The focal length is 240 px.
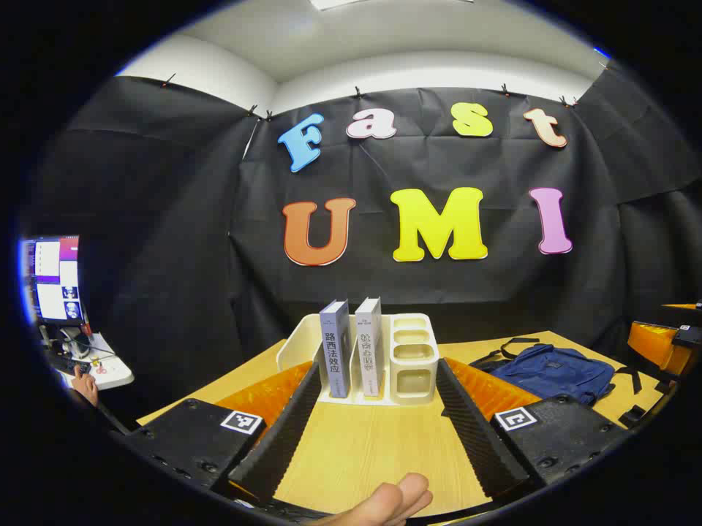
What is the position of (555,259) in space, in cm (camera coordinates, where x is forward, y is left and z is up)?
(58.8, -72.6, 1.7)

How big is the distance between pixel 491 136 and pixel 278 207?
3.154ft

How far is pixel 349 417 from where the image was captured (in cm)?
35.8

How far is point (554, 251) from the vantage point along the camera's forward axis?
1.912 feet

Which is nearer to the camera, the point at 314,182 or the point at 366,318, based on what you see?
the point at 366,318

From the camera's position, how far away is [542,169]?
1.993 ft

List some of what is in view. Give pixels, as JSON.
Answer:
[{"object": "table", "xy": [368, 460]}, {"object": "white bookshelf", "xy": [414, 356]}]

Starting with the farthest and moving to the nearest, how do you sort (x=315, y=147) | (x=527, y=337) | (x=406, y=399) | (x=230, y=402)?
1. (x=315, y=147)
2. (x=527, y=337)
3. (x=406, y=399)
4. (x=230, y=402)

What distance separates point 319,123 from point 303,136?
4.28 inches

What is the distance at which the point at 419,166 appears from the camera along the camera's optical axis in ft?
2.583

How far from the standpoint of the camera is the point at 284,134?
0.949 meters

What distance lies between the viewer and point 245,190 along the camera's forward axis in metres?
0.939

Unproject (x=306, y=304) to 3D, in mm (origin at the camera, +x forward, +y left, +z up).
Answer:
(853, 170, -176)

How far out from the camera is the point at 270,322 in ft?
2.942

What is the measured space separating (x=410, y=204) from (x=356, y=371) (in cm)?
64.6

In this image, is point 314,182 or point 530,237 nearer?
point 530,237

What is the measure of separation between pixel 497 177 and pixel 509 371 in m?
0.758

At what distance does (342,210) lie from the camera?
854 mm
